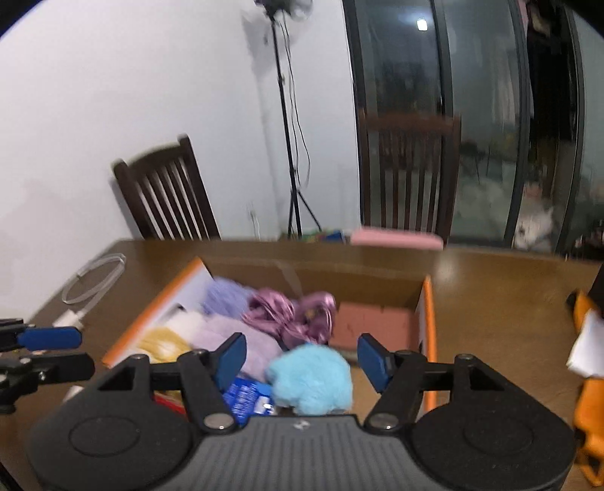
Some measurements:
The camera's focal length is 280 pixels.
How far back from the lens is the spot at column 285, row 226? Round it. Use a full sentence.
Looking through the camera, the spot at column 285, row 226 is about 2.0 metres away.
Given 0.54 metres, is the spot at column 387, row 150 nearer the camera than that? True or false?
False.
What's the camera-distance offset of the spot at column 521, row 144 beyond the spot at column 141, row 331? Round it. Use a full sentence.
Seen from the camera, the spot at column 521, row 144 lies further off than the spot at column 141, row 331 by about 1.0 metres.
